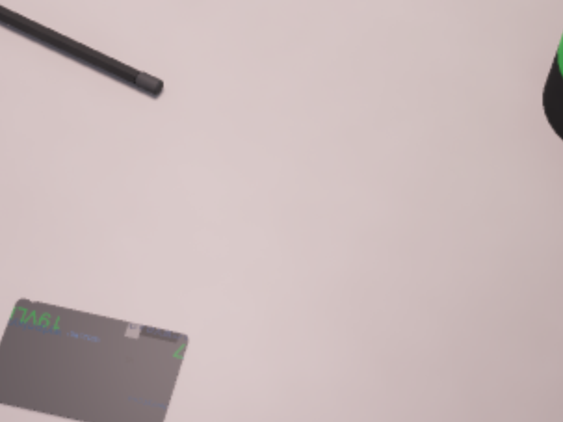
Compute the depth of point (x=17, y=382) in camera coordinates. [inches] 22.9
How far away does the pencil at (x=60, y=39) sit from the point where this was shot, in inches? 26.6
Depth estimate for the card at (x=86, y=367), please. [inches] 23.0
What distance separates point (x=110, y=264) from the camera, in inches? 24.2
